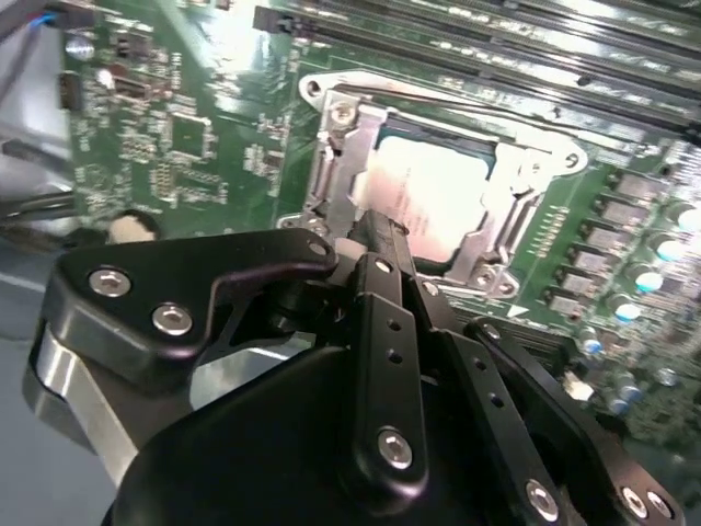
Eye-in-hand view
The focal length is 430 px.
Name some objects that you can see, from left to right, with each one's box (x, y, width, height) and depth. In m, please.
green motherboard: [61, 0, 640, 448]; 0.166 m
black memory slot: [254, 8, 435, 127]; 0.143 m
metal CPU socket bracket: [278, 71, 309, 228]; 0.153 m
black memory slot: [313, 0, 388, 111]; 0.138 m
silver cylindrical capacitor: [578, 327, 26, 28]; 0.180 m
silver cylindrical capacitor: [606, 396, 24, 19]; 0.193 m
silver cylindrical capacitor: [607, 294, 35, 29]; 0.170 m
silver cylindrical capacitor: [616, 371, 27, 32]; 0.188 m
silver cylindrical capacitor: [627, 263, 37, 30]; 0.162 m
silver cylindrical capacitor: [647, 232, 40, 30]; 0.156 m
silver cylindrical capacitor: [655, 368, 24, 19]; 0.192 m
silver cylindrical capacitor: [666, 202, 35, 30]; 0.150 m

